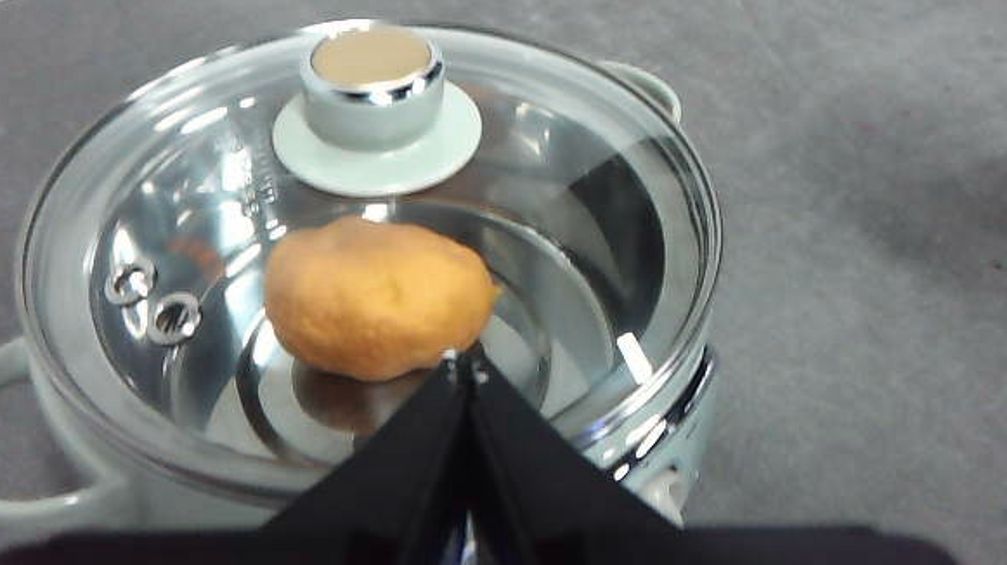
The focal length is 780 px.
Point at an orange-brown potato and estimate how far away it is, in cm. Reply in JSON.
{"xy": [366, 297], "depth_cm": 24.5}
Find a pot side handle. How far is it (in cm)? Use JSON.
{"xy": [92, 505], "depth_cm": 21.8}
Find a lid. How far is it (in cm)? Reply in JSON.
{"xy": [581, 196], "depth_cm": 32.7}
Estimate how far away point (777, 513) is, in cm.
33.8
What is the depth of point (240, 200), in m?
0.326
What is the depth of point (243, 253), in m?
0.324
